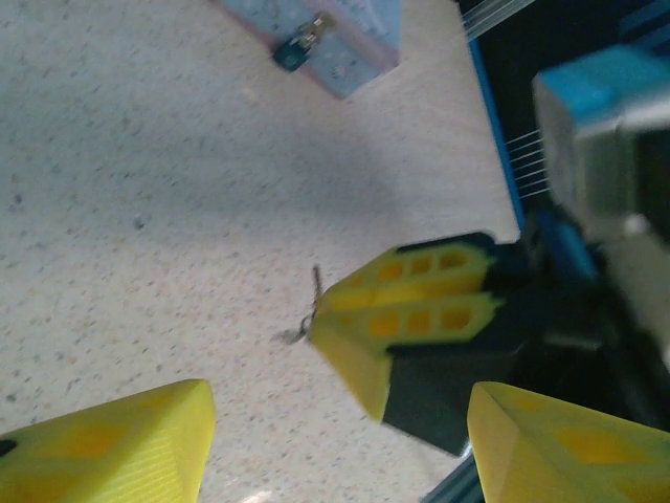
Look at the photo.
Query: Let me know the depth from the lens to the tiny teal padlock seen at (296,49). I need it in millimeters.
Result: ~376 mm
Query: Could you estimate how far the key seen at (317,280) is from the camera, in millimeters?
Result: ~362 mm
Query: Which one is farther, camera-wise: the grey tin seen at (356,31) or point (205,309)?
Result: the grey tin seen at (356,31)
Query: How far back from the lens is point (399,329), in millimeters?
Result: ~133 mm
